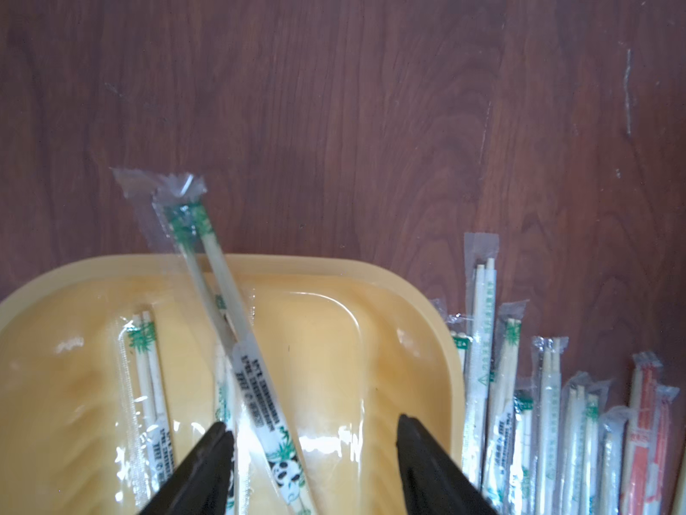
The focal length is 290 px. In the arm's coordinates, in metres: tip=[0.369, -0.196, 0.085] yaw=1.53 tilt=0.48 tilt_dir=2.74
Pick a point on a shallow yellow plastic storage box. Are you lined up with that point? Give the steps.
Shallow yellow plastic storage box: at (354, 337)
Going straight down, the gripper lands at: (298, 354)
Gap right in the image ≈ 0.033 m
Gap up in the image ≈ 0.007 m
Image right, in the arm's axes = (cos(yaw), sin(yaw)) = (cos(1.53), sin(1.53)) = (0.041, 0.999)
Image up, in the arm's axes = (-sin(yaw), cos(yaw)) = (-0.999, 0.041)
Move = gap right × image right + gap up × image up = 0.033 × (0.041, 0.999) + 0.007 × (-0.999, 0.041) = (-0.006, 0.033) m
New position = tip + move = (0.369, -0.196) + (-0.006, 0.033) = (0.363, -0.163) m
Length of the move = √((-0.006)² + 0.033²) = 0.034 m
Lined up (within 0.02 m)? 0.034 ≥ 0.02, so no
